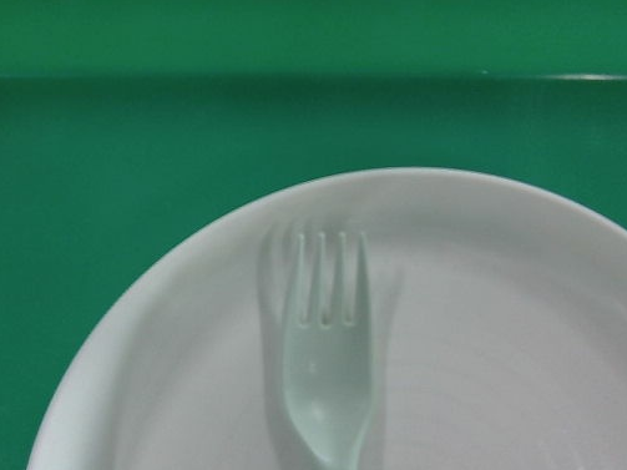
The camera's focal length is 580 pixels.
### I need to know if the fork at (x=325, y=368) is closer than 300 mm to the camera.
Yes

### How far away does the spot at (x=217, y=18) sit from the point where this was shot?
14 cm

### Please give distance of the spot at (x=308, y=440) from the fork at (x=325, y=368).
2 cm

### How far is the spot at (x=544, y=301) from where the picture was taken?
15 cm

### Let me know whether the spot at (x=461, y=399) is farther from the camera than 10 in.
No

